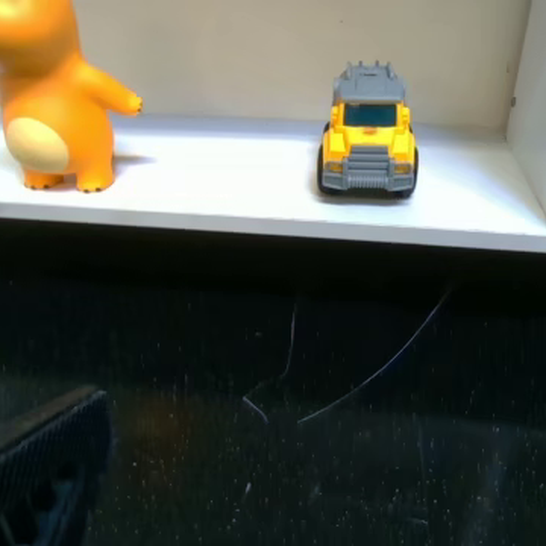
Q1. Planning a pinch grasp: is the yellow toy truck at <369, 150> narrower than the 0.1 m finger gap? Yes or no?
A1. Yes.

